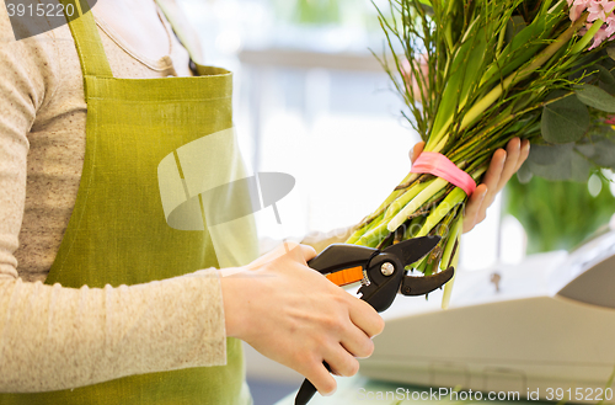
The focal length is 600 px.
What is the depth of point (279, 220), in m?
0.550
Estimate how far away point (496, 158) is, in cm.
64.1
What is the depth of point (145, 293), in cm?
43.7
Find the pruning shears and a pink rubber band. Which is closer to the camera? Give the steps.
Pruning shears: pixel (376, 277), depth ≈ 52.0 cm
Pink rubber band: pixel (444, 170), depth ≈ 60.7 cm
Comparison: 52.0 < 60.7
Closer to the camera: pruning shears
